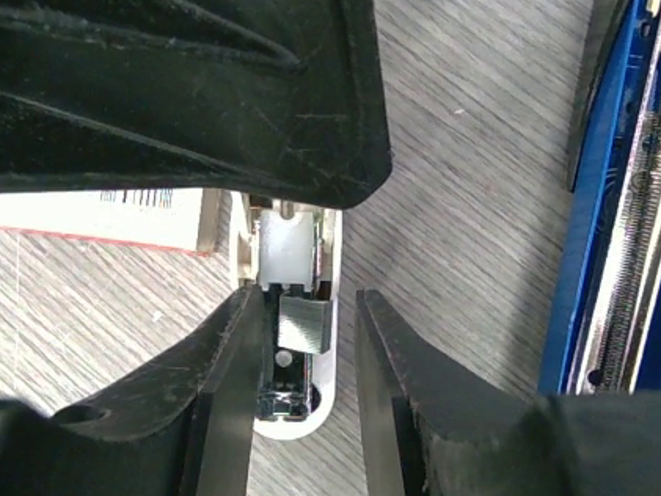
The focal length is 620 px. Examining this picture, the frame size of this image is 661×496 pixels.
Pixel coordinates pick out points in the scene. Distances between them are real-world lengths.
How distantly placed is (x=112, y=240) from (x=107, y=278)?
0.74 inches

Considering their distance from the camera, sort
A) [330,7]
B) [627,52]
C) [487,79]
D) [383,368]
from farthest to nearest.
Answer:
[487,79] > [627,52] > [383,368] > [330,7]

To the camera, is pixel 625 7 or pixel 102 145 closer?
pixel 102 145

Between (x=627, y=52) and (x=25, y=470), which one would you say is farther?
(x=627, y=52)

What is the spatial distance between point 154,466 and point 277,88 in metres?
0.049

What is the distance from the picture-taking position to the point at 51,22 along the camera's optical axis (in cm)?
5.7

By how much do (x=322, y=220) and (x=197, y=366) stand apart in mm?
61

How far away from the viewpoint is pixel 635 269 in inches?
5.51

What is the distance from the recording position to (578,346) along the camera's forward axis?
0.145 meters

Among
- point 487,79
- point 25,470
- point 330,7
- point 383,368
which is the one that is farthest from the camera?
point 487,79

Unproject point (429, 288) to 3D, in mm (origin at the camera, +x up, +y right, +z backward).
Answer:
(-11, 27, -170)

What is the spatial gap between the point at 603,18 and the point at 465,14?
0.114 feet

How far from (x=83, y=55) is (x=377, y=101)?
0.126ft

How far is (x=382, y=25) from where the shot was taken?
16.8 cm

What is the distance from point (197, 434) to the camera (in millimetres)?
74

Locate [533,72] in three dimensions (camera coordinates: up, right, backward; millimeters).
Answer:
(47, 54, -164)

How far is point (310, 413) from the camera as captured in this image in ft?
0.536

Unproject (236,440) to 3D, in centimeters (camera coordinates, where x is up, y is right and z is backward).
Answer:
(-3.4, -1.6, -10.8)

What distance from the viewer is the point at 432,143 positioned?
0.168 meters

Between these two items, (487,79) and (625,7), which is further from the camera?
(487,79)

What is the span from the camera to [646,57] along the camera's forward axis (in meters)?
0.138

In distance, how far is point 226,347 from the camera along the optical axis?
0.103 meters

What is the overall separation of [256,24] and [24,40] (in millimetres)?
26
